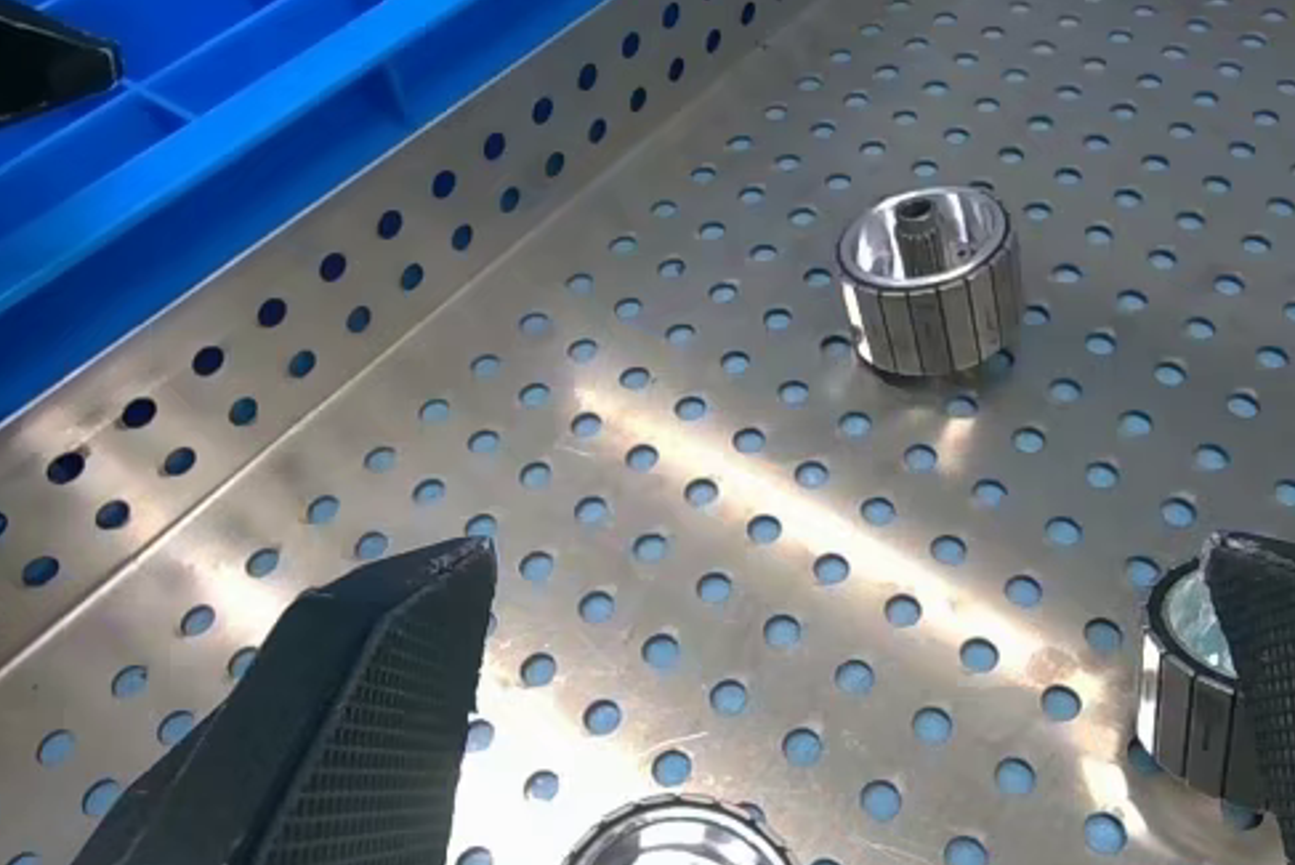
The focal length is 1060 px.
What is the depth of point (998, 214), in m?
0.221
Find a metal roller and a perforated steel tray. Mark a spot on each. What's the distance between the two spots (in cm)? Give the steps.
Metal roller: pixel (932, 280), depth: about 21.2 cm
Perforated steel tray: pixel (812, 592), depth: about 20.2 cm
Offset across the image: about 6.6 cm
Depth offset = 21.2 - 20.2 = 1.0 cm
Straight-line distance = sqrt(offset across the image^2 + depth offset^2) = sqrt(6.6^2 + 1.0^2) = 6.7 cm
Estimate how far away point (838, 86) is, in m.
0.296
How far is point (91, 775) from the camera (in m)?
0.194
